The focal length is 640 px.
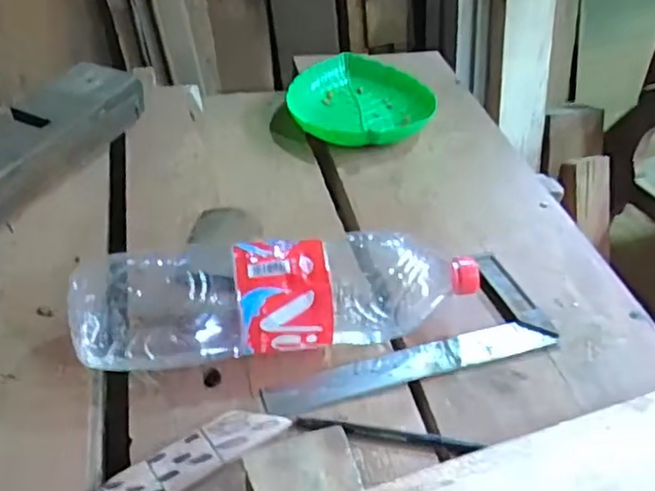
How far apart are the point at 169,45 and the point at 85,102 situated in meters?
0.246

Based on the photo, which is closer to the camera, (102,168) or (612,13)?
(102,168)

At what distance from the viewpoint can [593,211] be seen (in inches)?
48.04

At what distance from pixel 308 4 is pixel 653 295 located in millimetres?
1114

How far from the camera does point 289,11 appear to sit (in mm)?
1068

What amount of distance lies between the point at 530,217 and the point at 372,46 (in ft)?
1.863

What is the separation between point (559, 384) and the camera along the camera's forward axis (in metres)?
0.515

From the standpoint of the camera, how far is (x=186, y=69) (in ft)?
2.996

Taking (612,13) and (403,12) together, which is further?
(612,13)

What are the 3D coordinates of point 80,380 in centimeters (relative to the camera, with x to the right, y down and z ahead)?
(-19.1, 10.4, 48.9)

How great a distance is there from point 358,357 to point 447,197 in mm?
249

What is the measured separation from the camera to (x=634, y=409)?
0.468 metres

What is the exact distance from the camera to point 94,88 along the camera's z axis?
2.333ft

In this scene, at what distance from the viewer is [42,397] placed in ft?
1.560

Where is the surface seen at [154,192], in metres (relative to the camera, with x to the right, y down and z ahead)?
(-0.184, -0.056, 0.676)

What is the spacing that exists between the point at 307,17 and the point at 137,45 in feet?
1.033

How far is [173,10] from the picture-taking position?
0.884 metres

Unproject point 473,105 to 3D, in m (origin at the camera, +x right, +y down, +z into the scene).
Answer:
(0.193, -0.185, 0.854)

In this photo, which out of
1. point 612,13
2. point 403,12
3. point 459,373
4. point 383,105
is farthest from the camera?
point 612,13

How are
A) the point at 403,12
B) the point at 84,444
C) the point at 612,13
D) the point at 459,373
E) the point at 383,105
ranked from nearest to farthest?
the point at 84,444
the point at 459,373
the point at 383,105
the point at 403,12
the point at 612,13

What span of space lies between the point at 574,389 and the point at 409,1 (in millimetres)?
790

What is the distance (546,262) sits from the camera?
24.54 inches

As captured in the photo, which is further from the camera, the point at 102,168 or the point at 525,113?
the point at 525,113
